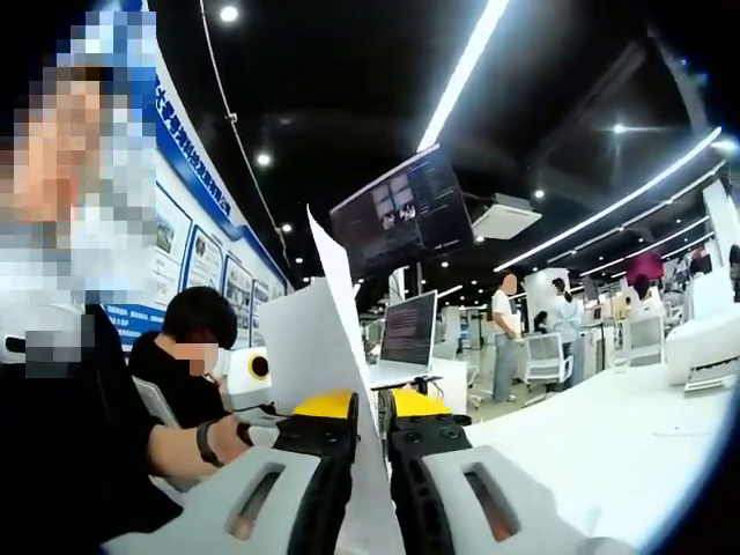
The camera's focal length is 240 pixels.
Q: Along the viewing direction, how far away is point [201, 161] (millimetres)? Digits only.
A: 1542
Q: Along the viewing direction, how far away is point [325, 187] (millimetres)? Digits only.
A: 2888
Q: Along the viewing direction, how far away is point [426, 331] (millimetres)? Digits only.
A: 692
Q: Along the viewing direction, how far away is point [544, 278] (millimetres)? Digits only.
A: 5088
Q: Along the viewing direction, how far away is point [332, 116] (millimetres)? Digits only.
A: 1861
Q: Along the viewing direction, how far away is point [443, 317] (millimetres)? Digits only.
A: 4883
